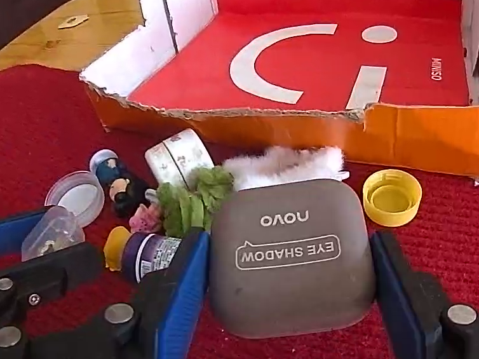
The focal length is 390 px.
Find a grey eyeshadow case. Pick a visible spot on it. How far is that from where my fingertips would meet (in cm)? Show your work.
Where the fingertips would meet: at (289, 246), depth ≈ 12.9 cm
Grey eyeshadow case: at (291, 255), depth ≈ 10.7 cm
Forward = object depth - fingertip depth = 10.7 - 12.9 = -2.2 cm
Right of the fingertips ≈ 0.0 cm
Down from the fingertips ≈ -0.4 cm
Distance = sqrt(forward^2 + right^2 + down^2) = sqrt((-2.2)^2 + 0.0^2 + (-0.4)^2) = 2.2 cm
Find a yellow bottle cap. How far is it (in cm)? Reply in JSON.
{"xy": [391, 195], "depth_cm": 20.1}
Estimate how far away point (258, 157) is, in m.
0.222
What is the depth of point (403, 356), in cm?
7.9
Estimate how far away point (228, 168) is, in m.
0.206
